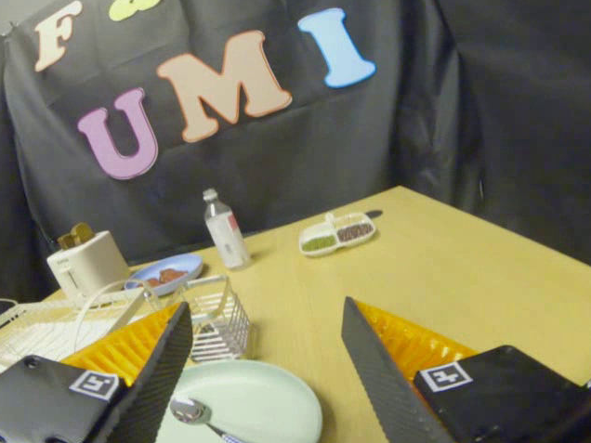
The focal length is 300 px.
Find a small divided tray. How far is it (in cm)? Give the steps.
Position in the image: (350, 228)
Edges: (298, 243), (370, 220)
Apparent size = √((370 − 298)² + (243 − 220)²) = 76 px
Physical size ≈ 15.5 cm
Distance from the camera = focal length × physical size ÷ apparent size = 300 × 15.5 ÷ 76 = 61.2 cm
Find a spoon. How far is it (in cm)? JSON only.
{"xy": [190, 407], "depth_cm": 21.5}
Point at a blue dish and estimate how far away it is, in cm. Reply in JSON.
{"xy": [185, 263], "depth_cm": 71.6}
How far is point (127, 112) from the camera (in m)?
0.95
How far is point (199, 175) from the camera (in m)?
0.97
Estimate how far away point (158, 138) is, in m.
0.96
